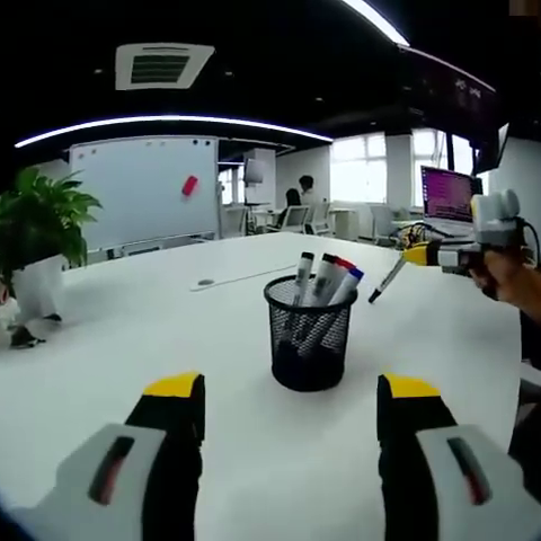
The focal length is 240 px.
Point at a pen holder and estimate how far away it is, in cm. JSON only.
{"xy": [308, 333], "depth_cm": 20.5}
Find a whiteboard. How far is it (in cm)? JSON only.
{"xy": [138, 175], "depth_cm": 106.6}
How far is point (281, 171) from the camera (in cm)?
690.5
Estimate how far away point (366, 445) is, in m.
0.15
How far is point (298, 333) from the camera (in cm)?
20.8
